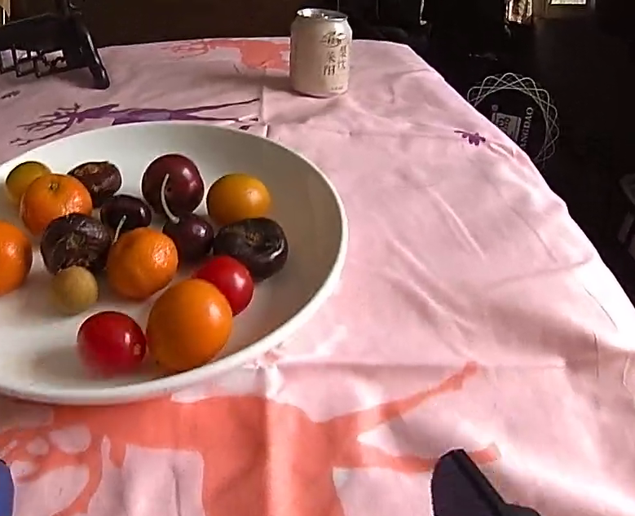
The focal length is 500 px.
Looking through the camera, the surface at column 191, row 256 is about 10 inches away.
From where the picture was taken, the surface at column 403, row 217 is about 13 inches away.
The distance from the surface at column 178, row 219 to the surface at column 208, row 99 is 10 inches.
The surface at column 475, row 209 appears at a camera distance of 14 inches.
